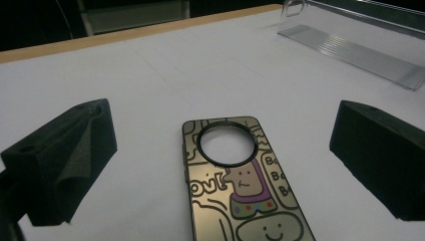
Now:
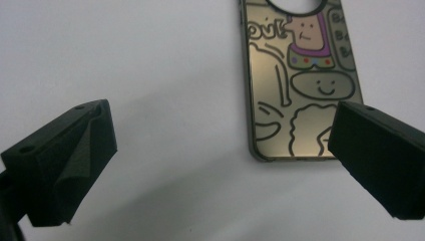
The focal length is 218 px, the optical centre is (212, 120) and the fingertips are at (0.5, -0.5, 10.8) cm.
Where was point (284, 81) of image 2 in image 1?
[229, 235]
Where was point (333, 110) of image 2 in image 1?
out of view
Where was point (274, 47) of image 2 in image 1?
[216, 201]
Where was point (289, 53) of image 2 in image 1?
[231, 204]
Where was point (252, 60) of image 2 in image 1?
[196, 219]
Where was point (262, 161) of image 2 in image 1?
out of view
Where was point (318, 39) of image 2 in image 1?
[256, 184]
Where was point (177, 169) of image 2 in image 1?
out of view
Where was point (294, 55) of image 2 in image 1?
[236, 205]
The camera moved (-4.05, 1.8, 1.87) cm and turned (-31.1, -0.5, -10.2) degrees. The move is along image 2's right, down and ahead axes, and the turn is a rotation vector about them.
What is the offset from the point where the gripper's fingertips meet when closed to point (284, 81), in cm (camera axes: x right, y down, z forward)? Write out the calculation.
Same point in image 1: (229, 235)
Lens distortion: small
With the camera's turn undone = (229, 235) rotated by (31.1, 0.5, 10.2) degrees = (221, 109)
Parallax in x = 221 - 284 = -63 px
Pixels from centre = 221 - 212 = 9 px
Depth = (focal length × move right - pixels from centre × move ahead) / parallax = (218 × (-4.05) - 9 × 1.87) / (-63) = (-882.9 - 16.83) / (-63) = -899.73 / (-63) = 14.3 cm
Right of the camera = (x - centre x) × depth / focal length = (284 - 212) × 14.3 / 218 = 4.7 cm
Down from the camera = (y - centre y) × depth / focal length = (81 - 120) × 14.3 / 218 = -2.6 cm
From the fingertips = (right, down, depth) - fingertips = (4.7, -2.6, 14.3) - (0.5, -0.5, 10.8) = (4.2, -2.1, 3.5) cm
Is that point where the fingertips would close? no
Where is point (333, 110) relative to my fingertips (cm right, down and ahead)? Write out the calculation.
Same point in image 1: out of view, so can't triangulate
Depth ≈ 14.1 cm
Right of the camera = (x - centre x) × depth / focal length = (333 - 212) × 14.1 / 218 = 7.8 cm
Down from the camera = (y - centre y) × depth / focal length = (110 - 120) × 14.1 / 218 = -0.6 cm
From the fingertips = (right, down, depth) - fingertips = (7.8, -0.6, 14.1) - (0.5, -0.5, 10.8) = (7.3, -0.1, 3.3) cm
Is that point where the fingertips would close? no
